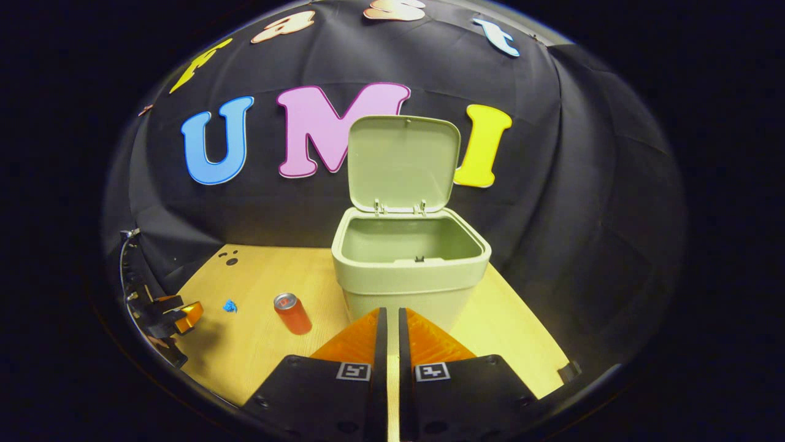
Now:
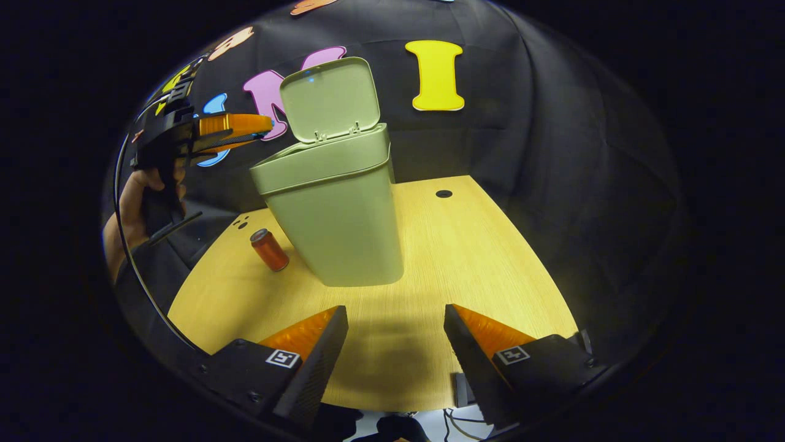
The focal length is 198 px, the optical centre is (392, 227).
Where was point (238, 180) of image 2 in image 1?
[238, 210]
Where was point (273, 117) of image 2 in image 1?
[304, 152]
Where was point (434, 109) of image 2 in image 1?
[468, 184]
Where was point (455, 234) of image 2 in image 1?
[478, 306]
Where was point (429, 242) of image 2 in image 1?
[458, 315]
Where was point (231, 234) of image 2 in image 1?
[218, 268]
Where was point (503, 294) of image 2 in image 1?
[521, 352]
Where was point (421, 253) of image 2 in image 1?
[454, 325]
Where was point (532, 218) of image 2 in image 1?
[522, 282]
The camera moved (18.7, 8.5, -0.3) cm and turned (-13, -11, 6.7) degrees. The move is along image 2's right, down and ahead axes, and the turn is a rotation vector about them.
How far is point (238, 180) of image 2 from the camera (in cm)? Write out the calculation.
In image 1: (238, 210)
Lens distortion: too large to triangulate
Depth ≈ 61.2 cm
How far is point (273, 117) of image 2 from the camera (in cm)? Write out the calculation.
In image 1: (304, 152)
Lens distortion: too large to triangulate
Depth ≈ 44.2 cm
